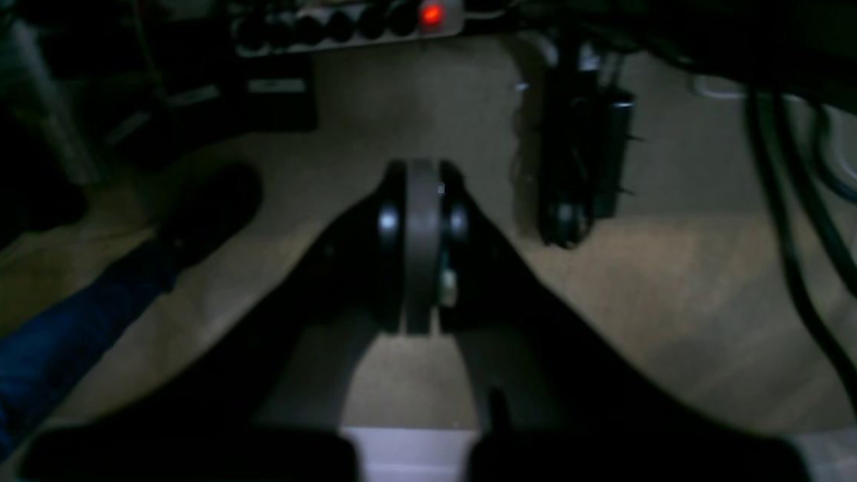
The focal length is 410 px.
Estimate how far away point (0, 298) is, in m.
0.85
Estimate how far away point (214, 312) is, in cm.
82.3
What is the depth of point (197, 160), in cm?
67.1
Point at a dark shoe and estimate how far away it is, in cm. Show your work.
Position in the image: (220, 209)
Opposite edges: (176, 252), (255, 173)
Size in the image = sqrt((255 - 176)^2 + (252 - 173)^2) = 112 px
Actual size ≈ 16.5 cm
Distance from the camera = focal length * actual size / size in the image = 410 * 16.5 / 112 = 60.4 cm
